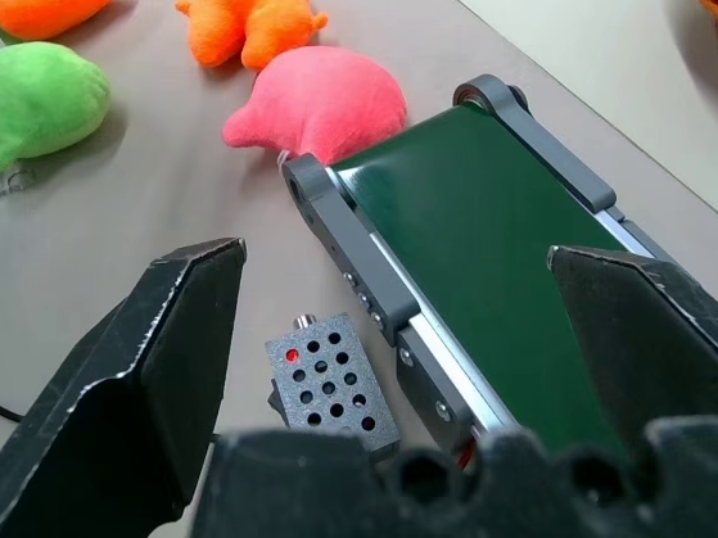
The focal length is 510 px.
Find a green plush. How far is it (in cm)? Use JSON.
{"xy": [28, 95], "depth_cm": 28.8}
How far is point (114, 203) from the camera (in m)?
0.30
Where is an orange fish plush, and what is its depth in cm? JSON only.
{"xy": [252, 12], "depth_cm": 34.6}
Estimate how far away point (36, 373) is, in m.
0.24
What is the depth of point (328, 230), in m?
0.21
